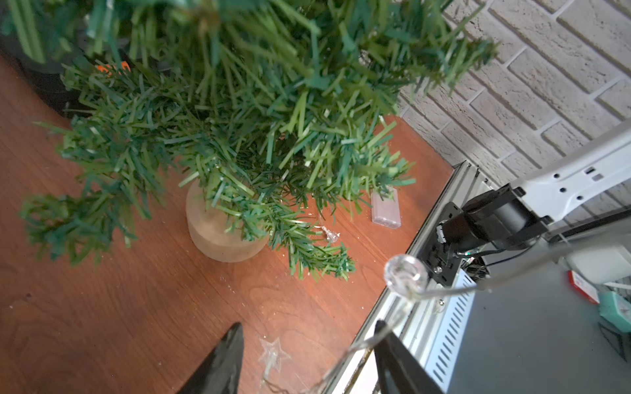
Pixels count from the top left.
Prompt: What is the range offset of pixel 372,357 behind pixel 287,368?
Response: Just about 4.0 cm.

Prompt: Is pixel 350,321 nearer the camera than pixel 199,326 is? True or false?
Response: false

Prompt: How far does pixel 564,112 lie from the point of view of this shot?
Response: 47.4 cm, roughly.

Prompt: Report the depth value at pixel 386,338.
Response: Looks like 8.1 cm.

Prompt: Checking: how far is pixel 471,254 from my camera right now?
Response: Roughly 42.4 cm from the viewpoint.

